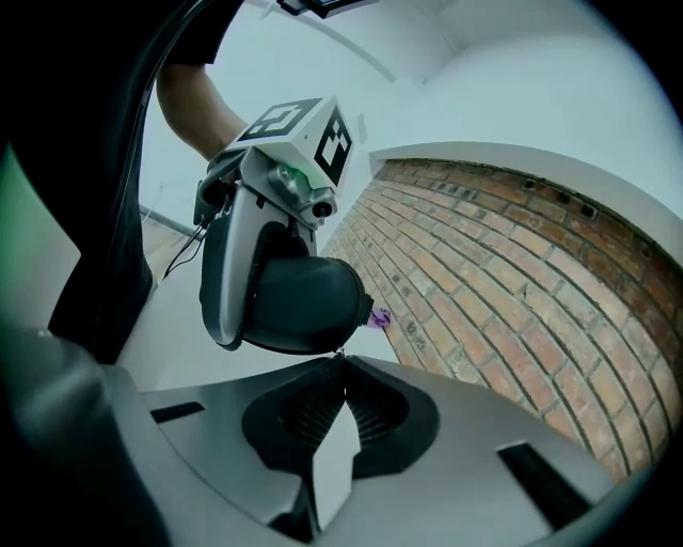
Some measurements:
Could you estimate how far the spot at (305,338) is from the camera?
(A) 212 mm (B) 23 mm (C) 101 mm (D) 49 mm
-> C
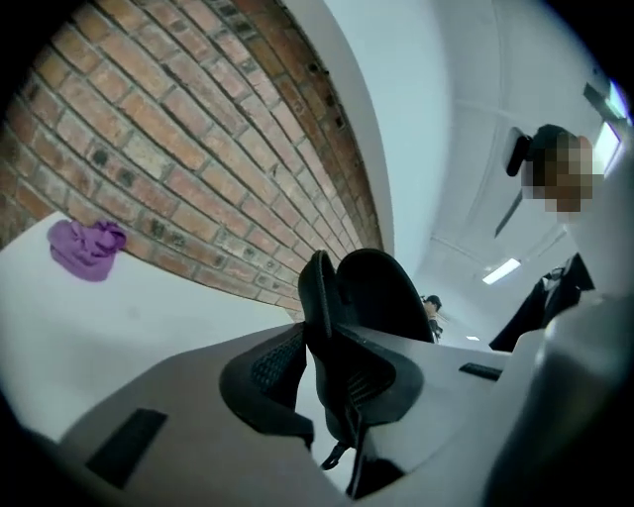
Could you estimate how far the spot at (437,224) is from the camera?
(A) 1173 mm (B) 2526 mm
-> B
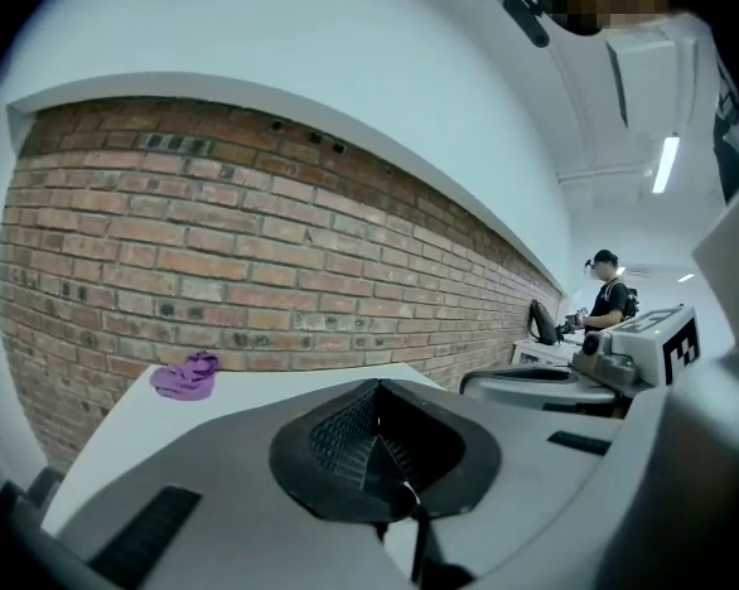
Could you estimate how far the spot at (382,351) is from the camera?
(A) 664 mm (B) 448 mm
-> A
